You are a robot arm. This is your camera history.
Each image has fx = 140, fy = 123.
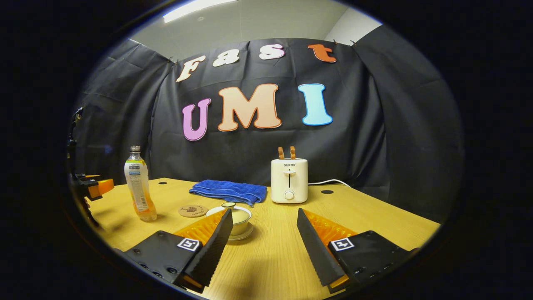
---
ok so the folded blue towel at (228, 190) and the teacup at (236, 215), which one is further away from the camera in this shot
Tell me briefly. I think the folded blue towel.
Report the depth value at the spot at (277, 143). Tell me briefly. Depth: 0.757 m.
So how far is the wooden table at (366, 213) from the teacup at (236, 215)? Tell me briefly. ~0.358 m
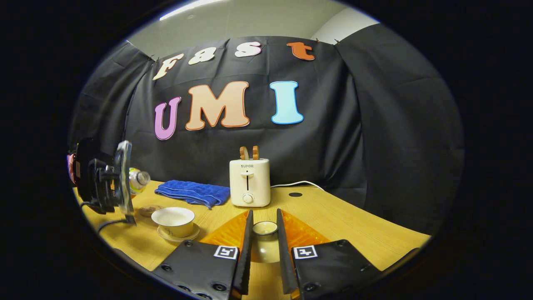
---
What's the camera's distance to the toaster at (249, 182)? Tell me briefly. That's 0.404 m.
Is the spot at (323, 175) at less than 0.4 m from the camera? nope
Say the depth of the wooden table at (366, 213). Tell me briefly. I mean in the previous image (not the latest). Approximately 0.273 m.
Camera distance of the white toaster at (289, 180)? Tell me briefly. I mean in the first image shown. I'd estimate 0.436 m.
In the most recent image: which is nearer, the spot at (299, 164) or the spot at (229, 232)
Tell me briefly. The spot at (229, 232) sits closer.
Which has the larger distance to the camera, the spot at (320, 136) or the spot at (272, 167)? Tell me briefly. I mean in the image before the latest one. The spot at (320, 136) is the more distant one.
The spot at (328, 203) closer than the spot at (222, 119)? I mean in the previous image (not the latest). yep
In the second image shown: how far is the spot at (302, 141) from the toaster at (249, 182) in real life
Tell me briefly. Close to 0.404 m.
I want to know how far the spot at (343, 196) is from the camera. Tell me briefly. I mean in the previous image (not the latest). 0.463 m, roughly.
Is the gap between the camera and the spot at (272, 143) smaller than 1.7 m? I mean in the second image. yep
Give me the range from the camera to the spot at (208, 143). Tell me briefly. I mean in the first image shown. 0.821 m.
